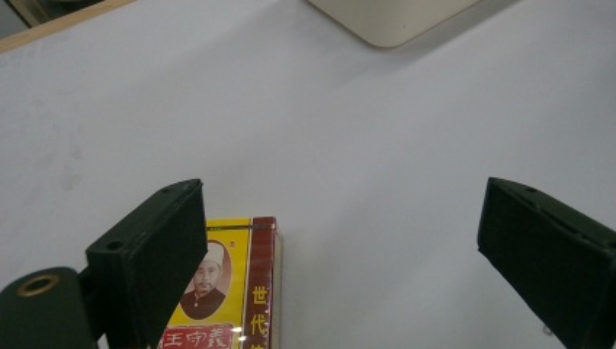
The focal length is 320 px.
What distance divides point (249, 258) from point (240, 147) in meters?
0.09

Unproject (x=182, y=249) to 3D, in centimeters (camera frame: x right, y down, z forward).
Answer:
(-3.2, 1.9, 7.9)

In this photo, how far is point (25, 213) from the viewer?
0.605ft

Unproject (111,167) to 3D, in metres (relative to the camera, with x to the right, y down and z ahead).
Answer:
(-0.125, -0.004, 0.198)

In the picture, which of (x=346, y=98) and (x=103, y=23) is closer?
(x=346, y=98)

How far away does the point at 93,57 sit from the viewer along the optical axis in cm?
26.3

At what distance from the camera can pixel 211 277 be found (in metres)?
0.13

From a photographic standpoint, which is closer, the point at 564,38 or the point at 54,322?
the point at 54,322

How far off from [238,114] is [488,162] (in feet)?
0.53

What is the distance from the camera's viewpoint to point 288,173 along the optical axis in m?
0.19

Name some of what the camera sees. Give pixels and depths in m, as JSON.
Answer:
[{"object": "tray", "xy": [392, 19], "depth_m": 0.213}]

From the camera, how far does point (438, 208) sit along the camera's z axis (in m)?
0.17

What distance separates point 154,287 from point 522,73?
0.26 meters

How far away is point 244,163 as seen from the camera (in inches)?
7.62

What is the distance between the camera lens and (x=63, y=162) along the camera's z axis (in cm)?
20.4

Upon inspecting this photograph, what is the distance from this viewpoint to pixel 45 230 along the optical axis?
177mm

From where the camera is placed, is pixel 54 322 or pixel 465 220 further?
pixel 465 220

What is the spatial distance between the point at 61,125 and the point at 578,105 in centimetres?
35.1
